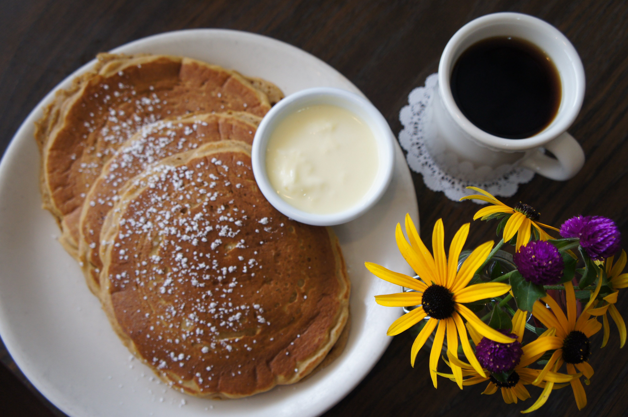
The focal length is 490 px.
Which is the far one, the yellow daisy flower near (439, 293) or the white paper doily?
A: the yellow daisy flower
B: the white paper doily
B: the white paper doily
Along the viewing direction, how far away is the pancake near (218, 278)?
A: 28.1 cm
B: 49.7 cm
A: 28.1 cm
How far from the camera would you say the white coffee cup is?
A: 12.6 cm
B: 24.3 cm
B: 24.3 cm
